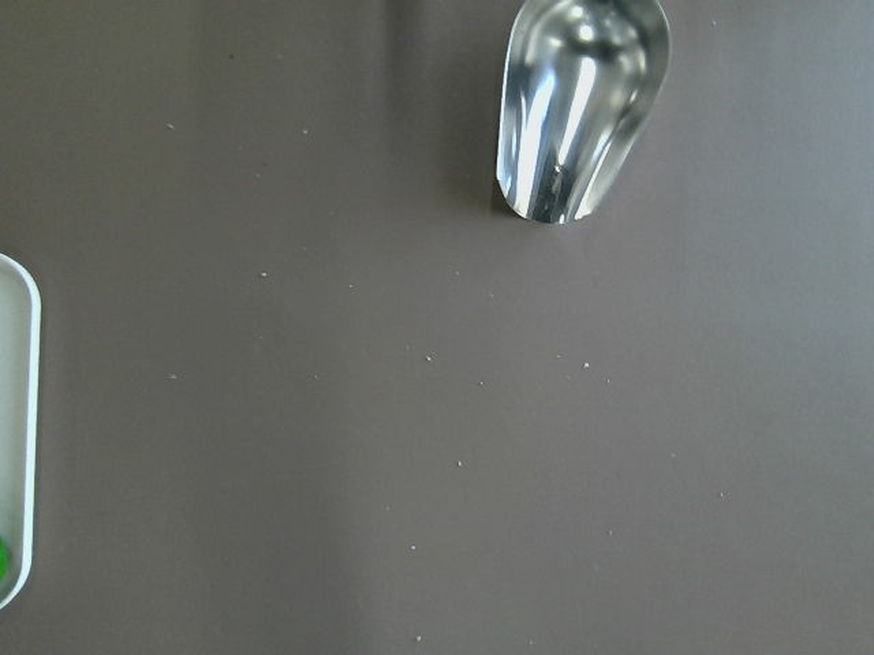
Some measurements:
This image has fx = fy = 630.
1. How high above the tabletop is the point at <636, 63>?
1.3 inches.
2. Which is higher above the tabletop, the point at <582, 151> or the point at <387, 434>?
The point at <582, 151>.
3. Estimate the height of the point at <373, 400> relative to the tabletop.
0.0 inches.
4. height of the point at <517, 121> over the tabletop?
1.0 inches.
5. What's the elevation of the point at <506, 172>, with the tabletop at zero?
0.8 inches.
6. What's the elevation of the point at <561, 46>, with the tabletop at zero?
0.9 inches.
